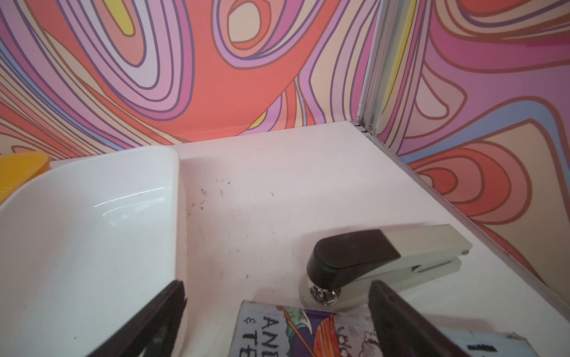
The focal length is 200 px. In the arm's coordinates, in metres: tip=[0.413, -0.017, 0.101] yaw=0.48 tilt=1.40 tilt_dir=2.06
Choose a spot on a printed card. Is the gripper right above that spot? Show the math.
Printed card: pixel (308, 330)
Going straight down, the gripper lands at: (278, 344)
Error right in the image ≈ 0.022 m
Error up in the image ≈ 0.007 m
Image right, in the arm's axes = (cos(yaw), sin(yaw)) = (cos(0.48), sin(0.48)) = (0.887, 0.462)
Image up, in the arm's axes = (-sin(yaw), cos(yaw)) = (-0.462, 0.887)
Move = error right * image right + error up * image up = 0.022 * (0.887, 0.462) + 0.007 * (-0.462, 0.887) = (0.016, 0.016) m
Goal = tip + move = (0.413, -0.017) + (0.016, 0.016) = (0.429, -0.001) m
Length of the move = sqrt(0.016^2 + 0.016^2) = 0.023 m
Lined up (within 0.02 m)? 0.023 >= 0.02, so no
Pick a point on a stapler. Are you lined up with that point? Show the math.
Stapler: pixel (385, 262)
Going straight down, the gripper lands at: (278, 344)
Error right in the image ≈ 0.080 m
Error up in the image ≈ 0.035 m
Image right, in the arm's axes = (cos(yaw), sin(yaw)) = (cos(0.48), sin(0.48)) = (0.887, 0.462)
Image up, in the arm's axes = (-sin(yaw), cos(yaw)) = (-0.462, 0.887)
Move = error right * image right + error up * image up = 0.080 * (0.887, 0.462) + 0.035 * (-0.462, 0.887) = (0.055, 0.068) m
Goal = tip + move = (0.413, -0.017) + (0.055, 0.068) = (0.468, 0.051) m
Length of the move = sqrt(0.055^2 + 0.068^2) = 0.087 m
Lined up (within 0.02 m)? 0.087 >= 0.02, so no
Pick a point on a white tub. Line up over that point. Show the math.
White tub: pixel (86, 222)
Going straight down, the gripper lands at: (278, 344)
Error right in the image ≈ -0.239 m
Error up in the image ≈ 0.126 m
Image right, in the arm's axes = (cos(yaw), sin(yaw)) = (cos(0.48), sin(0.48)) = (0.887, 0.462)
Image up, in the arm's axes = (-sin(yaw), cos(yaw)) = (-0.462, 0.887)
Move = error right * image right + error up * image up = -0.239 * (0.887, 0.462) + 0.126 * (-0.462, 0.887) = (-0.270, 0.001) m
Goal = tip + move = (0.413, -0.017) + (-0.270, 0.001) = (0.143, -0.016) m
Length of the move = sqrt((-0.270)^2 + 0.001^2) = 0.270 m
Lined up to begin with (within 0.02 m)? 0.270 >= 0.02, so no
